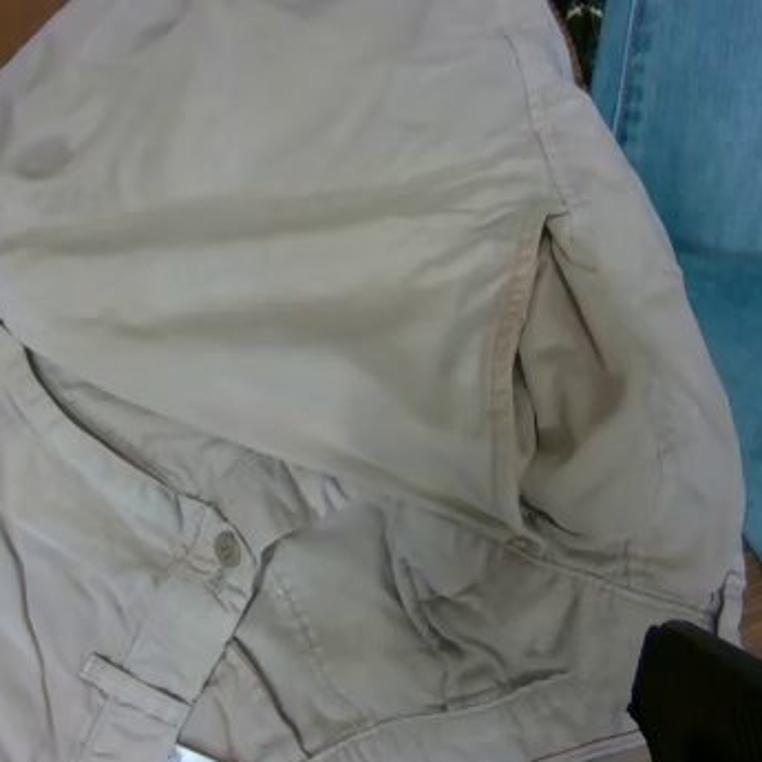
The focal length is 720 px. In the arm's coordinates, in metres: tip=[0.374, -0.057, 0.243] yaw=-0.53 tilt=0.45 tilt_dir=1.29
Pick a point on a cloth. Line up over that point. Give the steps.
Cloth: at (228, 405)
Going straight down, the gripper lands at: (369, 473)
Gap right in the picture ≈ -0.069 m
Gap up in the picture ≈ 0.033 m
Picture right, in the arm's axes = (cos(yaw), sin(yaw)) = (cos(-0.53), sin(-0.53)) = (0.863, -0.506)
Picture up, in the arm's axes = (-sin(yaw), cos(yaw)) = (0.506, 0.863)
Move = gap right · picture right + gap up · picture up = -0.069 · (0.863, -0.506) + 0.033 · (0.506, 0.863) = (-0.043, 0.063) m
Target = tip + move = (0.374, -0.057) + (-0.043, 0.063) = (0.331, 0.006) m
Length of the move = √((-0.043)² + 0.063²) = 0.076 m
Lined up already (within 0.02 m)? 0.076 ≥ 0.02, so no
